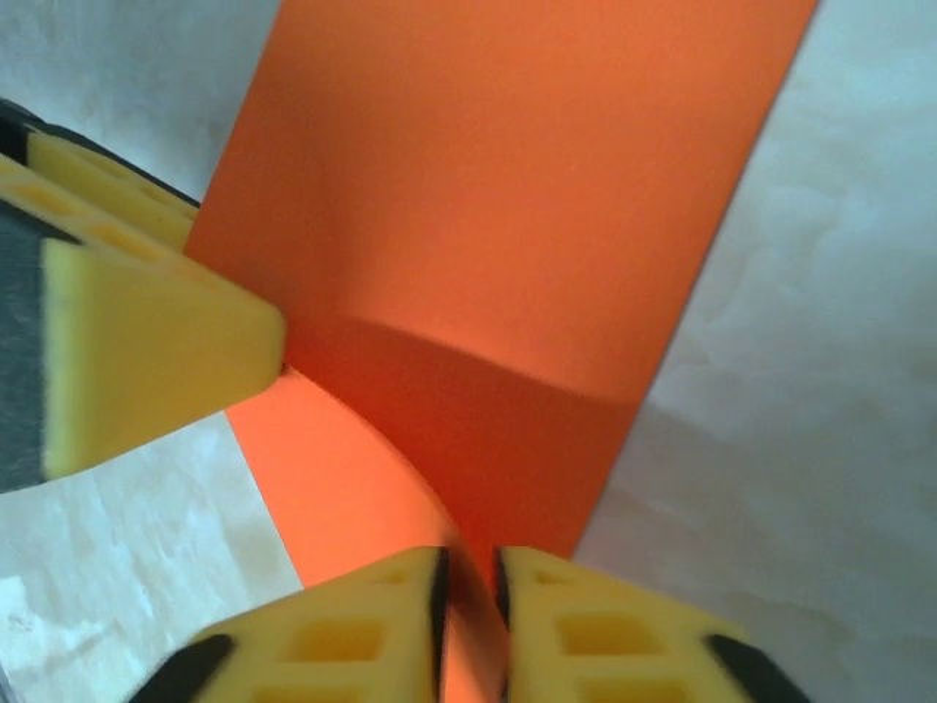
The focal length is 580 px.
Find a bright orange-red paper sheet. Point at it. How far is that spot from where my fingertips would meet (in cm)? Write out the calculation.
Where the fingertips would meet: pixel (472, 575), depth: about 9.3 cm
Bright orange-red paper sheet: pixel (473, 194), depth: about 11.5 cm
Forward = object depth - fingertip depth = 11.5 - 9.3 = 2.2 cm
Right of the fingertips: about 0.0 cm
Down from the fingertips: about -6.8 cm
Distance = sqrt(forward^2 + right^2 + down^2) = sqrt(2.2^2 + 0.0^2 + (-6.8)^2) = 7.1 cm
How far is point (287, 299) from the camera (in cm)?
12.1
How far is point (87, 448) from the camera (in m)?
0.083
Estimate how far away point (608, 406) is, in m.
0.111
